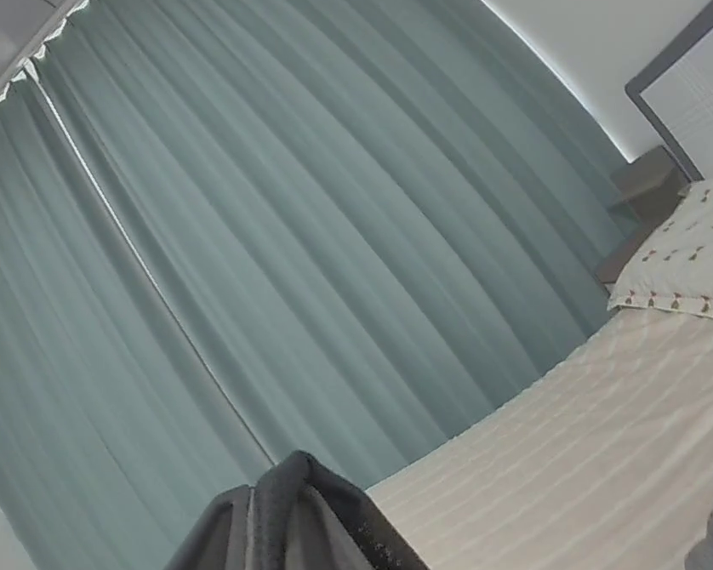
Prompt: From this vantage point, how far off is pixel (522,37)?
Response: Roughly 1.49 m

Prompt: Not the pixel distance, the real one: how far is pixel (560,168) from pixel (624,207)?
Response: Roughly 0.27 m

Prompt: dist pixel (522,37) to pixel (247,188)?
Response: Roughly 1.19 m

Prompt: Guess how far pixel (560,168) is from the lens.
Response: Roughly 1.52 m

